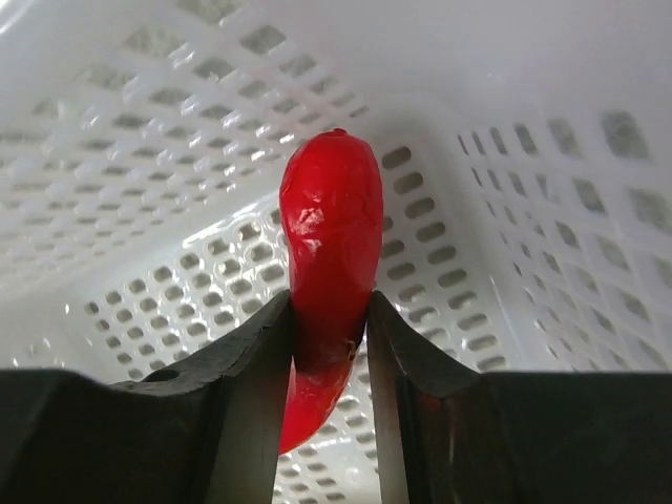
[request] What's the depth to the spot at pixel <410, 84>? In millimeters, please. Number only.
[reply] 101
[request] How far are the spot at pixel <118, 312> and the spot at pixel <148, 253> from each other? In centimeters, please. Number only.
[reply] 4.0
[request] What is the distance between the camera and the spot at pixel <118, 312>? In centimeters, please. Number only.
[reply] 18.9
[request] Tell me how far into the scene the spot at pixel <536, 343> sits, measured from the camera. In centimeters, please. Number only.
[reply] 14.6
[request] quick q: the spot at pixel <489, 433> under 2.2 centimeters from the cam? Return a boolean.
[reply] False
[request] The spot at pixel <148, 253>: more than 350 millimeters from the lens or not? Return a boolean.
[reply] False
